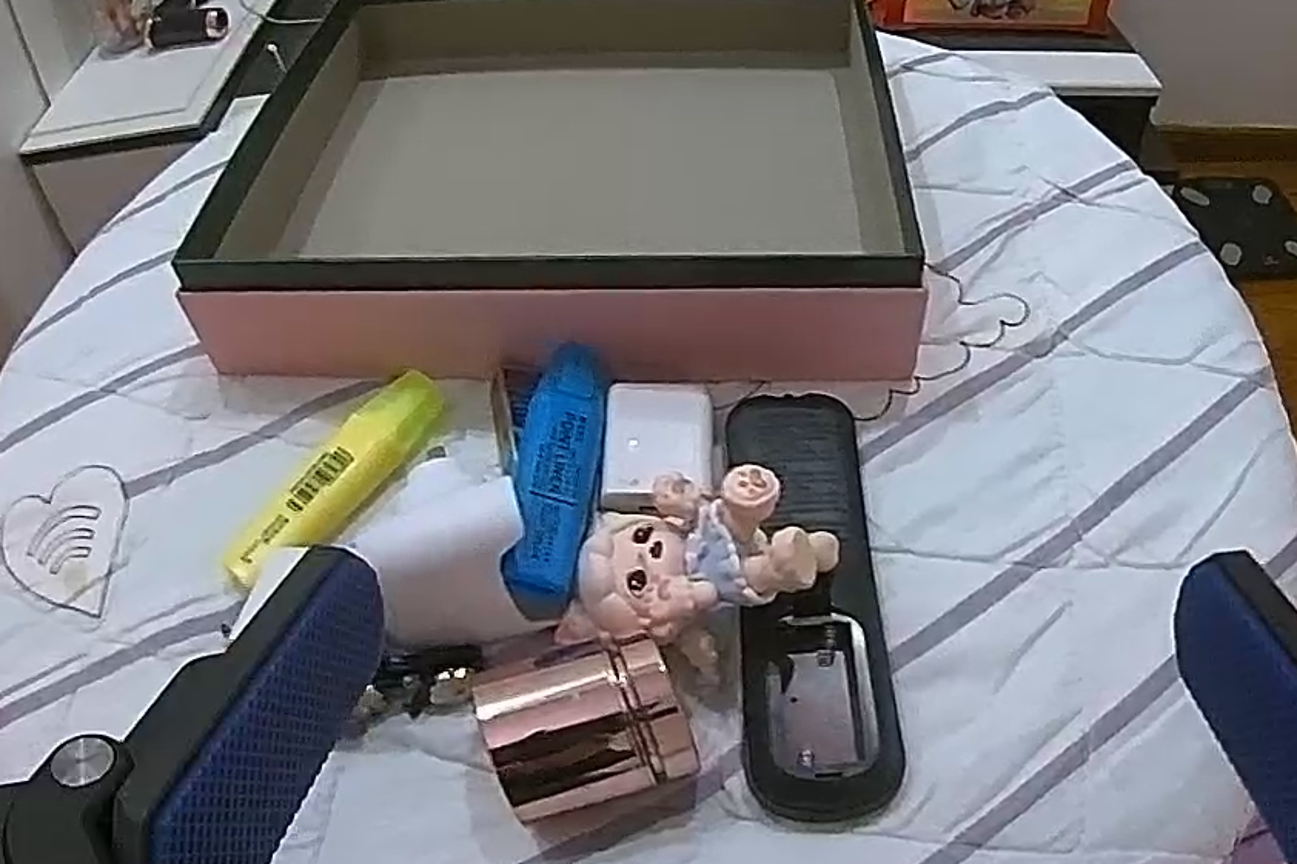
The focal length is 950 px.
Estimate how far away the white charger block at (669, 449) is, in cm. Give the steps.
Actual size ≈ 3.6 cm
Edges: (605, 446), (712, 451)
Size in the image = √((712 − 605)² + (451 − 446)²) = 107 px
Distance from the camera = focal length × actual size / size in the image = 950 × 3.6 / 107 = 32.0 cm
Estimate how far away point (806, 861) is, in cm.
22.6
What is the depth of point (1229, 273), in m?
1.459
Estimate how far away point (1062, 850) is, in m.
0.226
